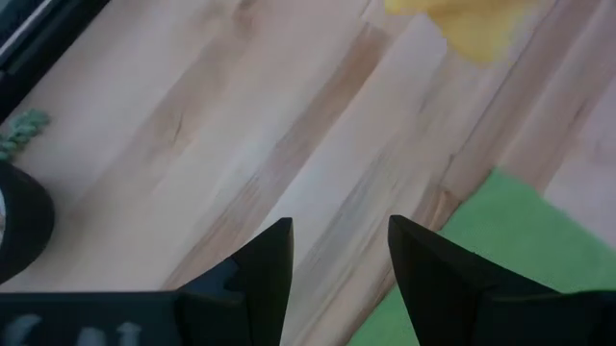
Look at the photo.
Q1. Pushing the green towel @ (505, 225) leftward: does that bring it nearer the image centre?
A1. Yes

Q2. Suppose the yellow towel @ (475, 22) gets nudged to the left in the picture; would it end up more centred?
A2. Yes

